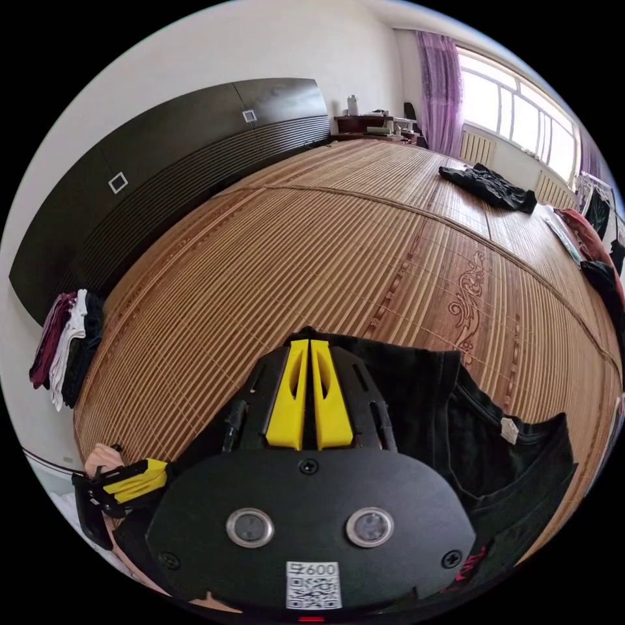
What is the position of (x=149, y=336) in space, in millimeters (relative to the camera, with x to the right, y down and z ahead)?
(-352, 37, 311)

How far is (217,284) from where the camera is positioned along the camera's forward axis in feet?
1.110

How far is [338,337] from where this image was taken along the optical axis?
220 millimetres

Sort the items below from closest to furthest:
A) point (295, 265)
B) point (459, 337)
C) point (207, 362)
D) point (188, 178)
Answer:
point (459, 337) < point (207, 362) < point (295, 265) < point (188, 178)

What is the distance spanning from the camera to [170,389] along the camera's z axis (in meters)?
0.242

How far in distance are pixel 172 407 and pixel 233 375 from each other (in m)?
0.131

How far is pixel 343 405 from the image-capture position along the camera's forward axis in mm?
70

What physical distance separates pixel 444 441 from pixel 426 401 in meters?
0.056

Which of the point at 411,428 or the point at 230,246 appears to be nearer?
the point at 411,428

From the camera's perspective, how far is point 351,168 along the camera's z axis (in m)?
0.558

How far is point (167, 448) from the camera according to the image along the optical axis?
0.192 m

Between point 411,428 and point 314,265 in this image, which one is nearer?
point 411,428

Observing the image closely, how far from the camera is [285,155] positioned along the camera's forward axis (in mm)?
955

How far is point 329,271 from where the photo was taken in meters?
0.296

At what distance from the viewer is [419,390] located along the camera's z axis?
17.2 centimetres

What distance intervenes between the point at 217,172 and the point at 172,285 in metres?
0.854

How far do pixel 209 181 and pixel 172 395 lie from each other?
3.541 feet

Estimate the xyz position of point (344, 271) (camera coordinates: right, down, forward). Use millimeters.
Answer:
(57, -79, 290)

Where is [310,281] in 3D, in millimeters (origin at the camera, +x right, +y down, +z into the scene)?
(1, -61, 293)

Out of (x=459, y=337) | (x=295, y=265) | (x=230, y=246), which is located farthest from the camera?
(x=230, y=246)

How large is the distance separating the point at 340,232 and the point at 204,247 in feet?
1.157

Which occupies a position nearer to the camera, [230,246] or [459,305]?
[459,305]

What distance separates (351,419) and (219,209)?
732 mm
